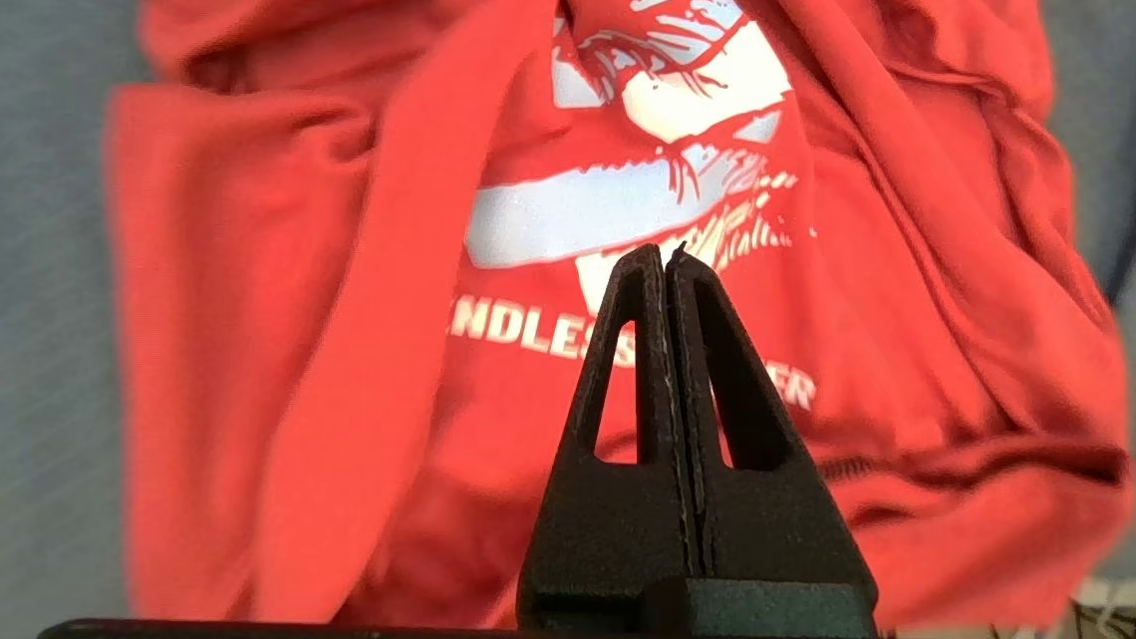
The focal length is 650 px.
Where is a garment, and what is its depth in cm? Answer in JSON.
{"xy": [465, 102], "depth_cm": 17.4}
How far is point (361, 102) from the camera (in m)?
0.182
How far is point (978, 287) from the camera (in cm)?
24.6
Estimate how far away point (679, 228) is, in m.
0.205
